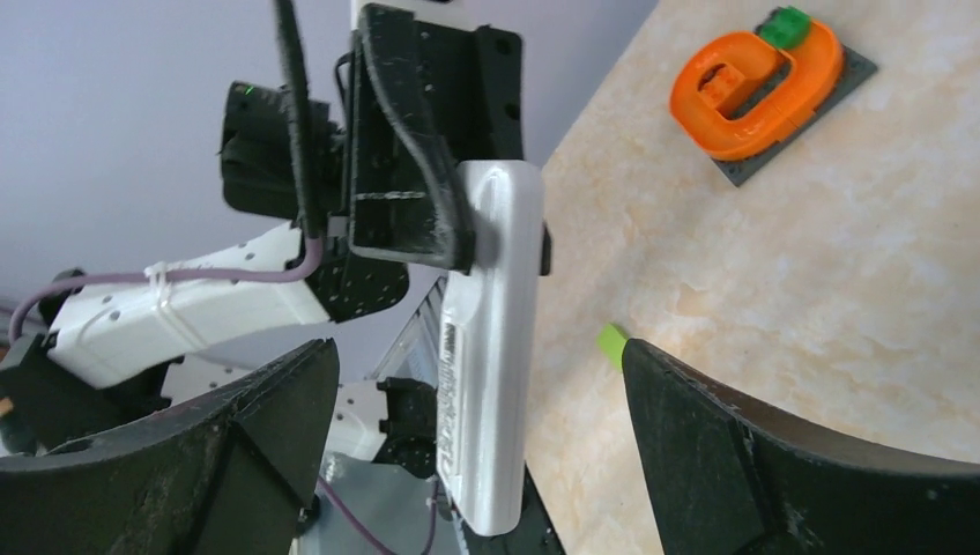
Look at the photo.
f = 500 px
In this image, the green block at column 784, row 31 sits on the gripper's right.
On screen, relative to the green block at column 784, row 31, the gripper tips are lower.
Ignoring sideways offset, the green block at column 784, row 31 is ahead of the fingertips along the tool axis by 34.9 cm.
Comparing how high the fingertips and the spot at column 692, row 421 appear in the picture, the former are higher.
